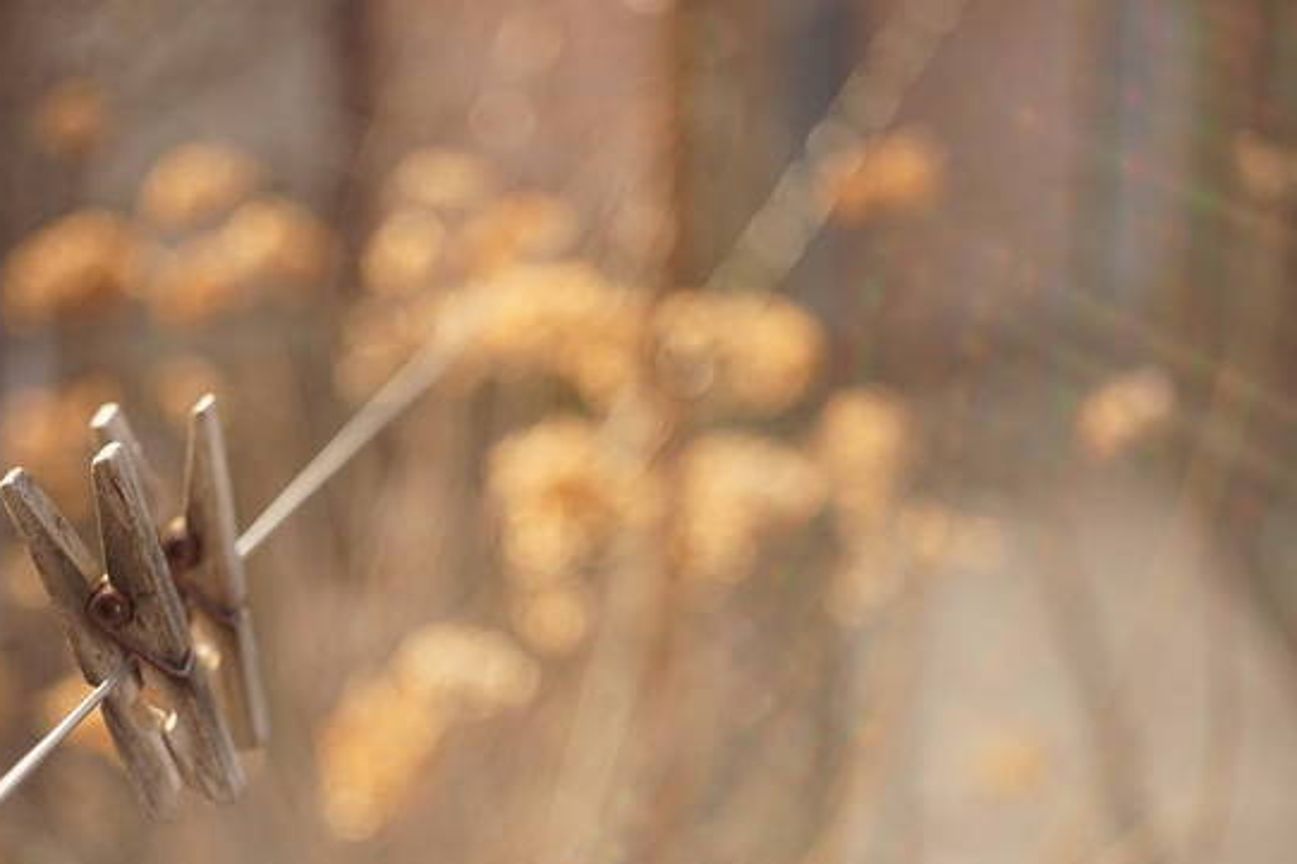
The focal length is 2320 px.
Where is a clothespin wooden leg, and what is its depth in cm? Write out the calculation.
Location: (159, 621)
Edges: (101, 453), (221, 798)
Apparent span = √((221 − 101)² + (798 − 453)²) = 365 px
Real span ≈ 6.9 cm
Distance = focal length × real span ÷ apparent span = 2320 × 6.9 ÷ 365 = 43.9 cm
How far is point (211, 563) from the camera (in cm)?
46.8
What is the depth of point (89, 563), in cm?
43.8
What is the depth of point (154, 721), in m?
0.447
